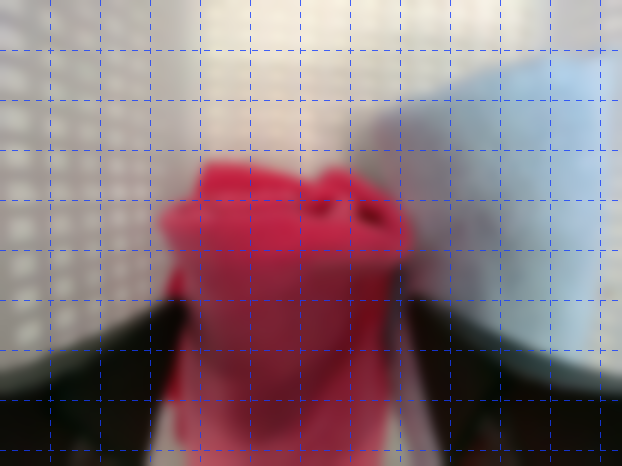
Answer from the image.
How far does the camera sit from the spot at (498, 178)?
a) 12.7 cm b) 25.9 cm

a) 12.7 cm

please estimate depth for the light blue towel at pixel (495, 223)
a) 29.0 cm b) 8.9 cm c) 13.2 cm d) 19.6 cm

c) 13.2 cm

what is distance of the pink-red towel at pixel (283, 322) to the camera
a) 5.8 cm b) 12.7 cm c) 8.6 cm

b) 12.7 cm

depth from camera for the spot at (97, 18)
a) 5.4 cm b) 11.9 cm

b) 11.9 cm

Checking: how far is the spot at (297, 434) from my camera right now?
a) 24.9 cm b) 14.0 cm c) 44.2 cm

b) 14.0 cm

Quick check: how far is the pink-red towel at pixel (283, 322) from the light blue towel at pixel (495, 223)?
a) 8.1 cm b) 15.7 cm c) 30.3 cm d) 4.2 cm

a) 8.1 cm

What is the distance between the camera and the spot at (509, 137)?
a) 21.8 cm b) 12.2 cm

b) 12.2 cm

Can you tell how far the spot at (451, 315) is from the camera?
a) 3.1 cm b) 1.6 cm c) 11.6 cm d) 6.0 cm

c) 11.6 cm

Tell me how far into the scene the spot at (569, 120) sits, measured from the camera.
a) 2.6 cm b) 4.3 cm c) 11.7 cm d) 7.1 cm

c) 11.7 cm

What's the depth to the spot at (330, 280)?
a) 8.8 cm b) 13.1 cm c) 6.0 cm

b) 13.1 cm

